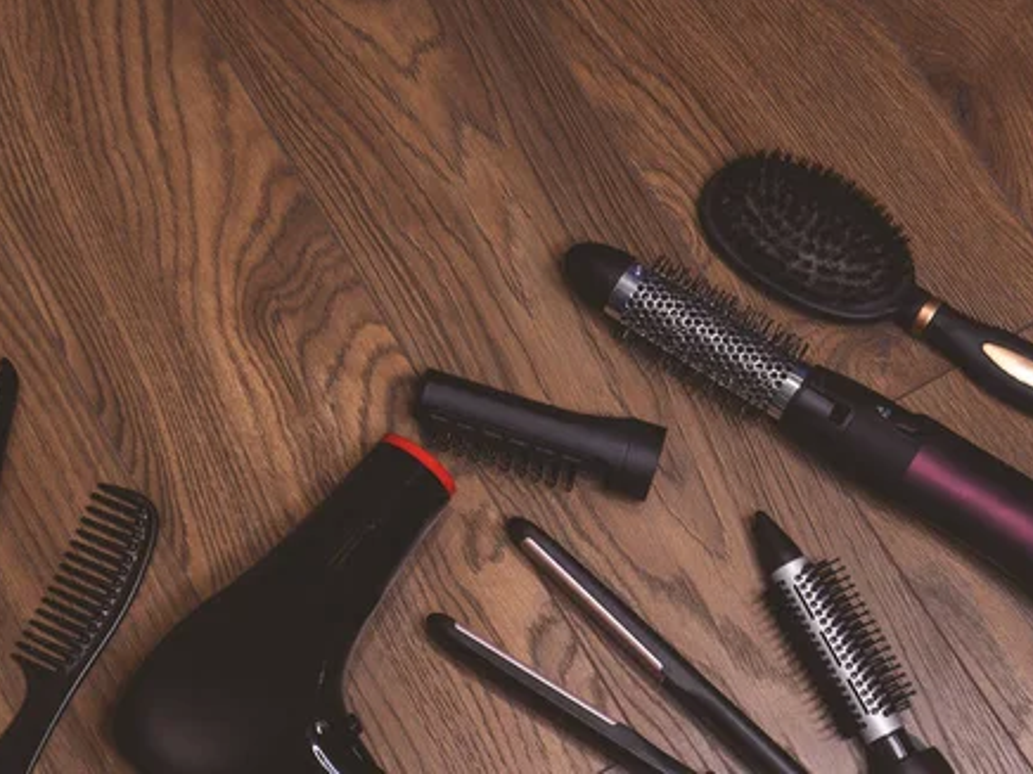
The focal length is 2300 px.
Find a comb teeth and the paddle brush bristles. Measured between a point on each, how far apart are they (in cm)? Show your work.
Comb teeth: pixel (91, 583), depth ≈ 116.1 cm
Paddle brush bristles: pixel (806, 235), depth ≈ 119.4 cm
Difference across the image ≈ 40.8 cm
Depth difference = 119.4 - 116.1 = 3.3 cm
Total distance = √(difference across the image² + depth difference²) = √(40.8² + 3.3²) = 40.9 cm
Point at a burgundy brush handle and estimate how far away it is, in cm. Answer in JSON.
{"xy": [925, 472], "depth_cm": 115.0}
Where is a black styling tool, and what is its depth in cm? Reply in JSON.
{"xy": [536, 436], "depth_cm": 115.8}
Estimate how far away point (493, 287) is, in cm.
121.7
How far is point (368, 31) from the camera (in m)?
1.251
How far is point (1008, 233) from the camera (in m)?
1.233
